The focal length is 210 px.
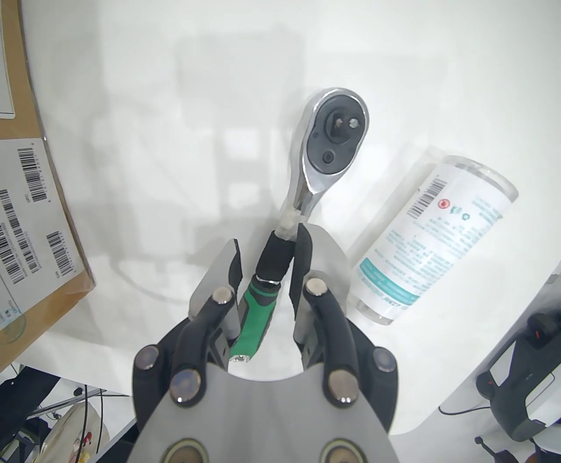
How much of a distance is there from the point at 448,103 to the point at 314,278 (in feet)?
0.400

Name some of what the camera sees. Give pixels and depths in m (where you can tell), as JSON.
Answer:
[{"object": "white table", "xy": [176, 132], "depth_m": 0.127}, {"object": "clear bottle", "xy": [431, 246]}, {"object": "ratchet wrench", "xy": [326, 144], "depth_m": 0.107}]

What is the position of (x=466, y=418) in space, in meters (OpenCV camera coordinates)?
(1.197, 1.168, 1.194)

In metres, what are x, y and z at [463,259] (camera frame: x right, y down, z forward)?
(0.135, 0.020, 0.146)

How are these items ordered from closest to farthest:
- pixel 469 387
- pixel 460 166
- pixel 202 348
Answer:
pixel 202 348 < pixel 460 166 < pixel 469 387

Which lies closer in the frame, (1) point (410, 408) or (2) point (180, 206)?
(2) point (180, 206)

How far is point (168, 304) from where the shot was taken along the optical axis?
187 mm

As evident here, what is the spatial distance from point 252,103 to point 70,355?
341 millimetres

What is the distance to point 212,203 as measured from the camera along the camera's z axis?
0.144m

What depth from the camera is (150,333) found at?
0.674 feet

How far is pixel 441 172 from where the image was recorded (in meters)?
0.104

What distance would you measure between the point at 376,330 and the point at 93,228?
9.64 inches

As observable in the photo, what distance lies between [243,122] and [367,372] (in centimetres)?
13.0

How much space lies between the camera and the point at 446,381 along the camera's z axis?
0.203m

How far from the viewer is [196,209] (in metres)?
0.147

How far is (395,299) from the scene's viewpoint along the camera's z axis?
0.117 m

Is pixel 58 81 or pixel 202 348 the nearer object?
pixel 202 348

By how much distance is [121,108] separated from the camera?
122 millimetres
